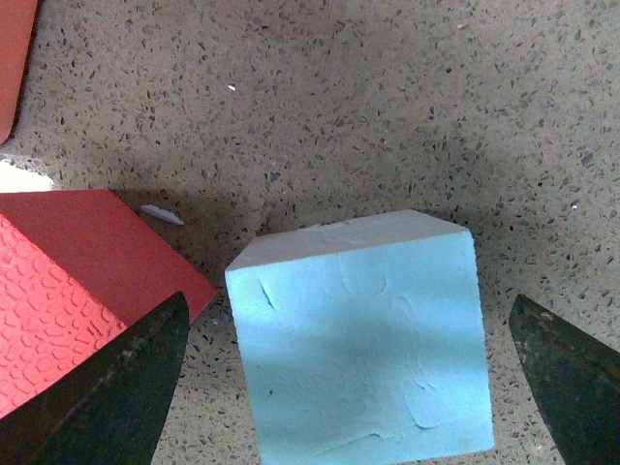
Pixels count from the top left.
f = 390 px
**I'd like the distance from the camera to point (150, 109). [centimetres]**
Around 14.2 cm.

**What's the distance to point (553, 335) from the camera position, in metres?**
Depth: 0.084 m.

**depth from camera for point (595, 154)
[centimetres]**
I'd say 14.5 cm.

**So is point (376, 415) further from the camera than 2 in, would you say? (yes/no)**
Yes.

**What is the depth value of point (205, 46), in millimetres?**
Looks like 140 mm.

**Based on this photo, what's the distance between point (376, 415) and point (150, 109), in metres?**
Around 0.127 m.

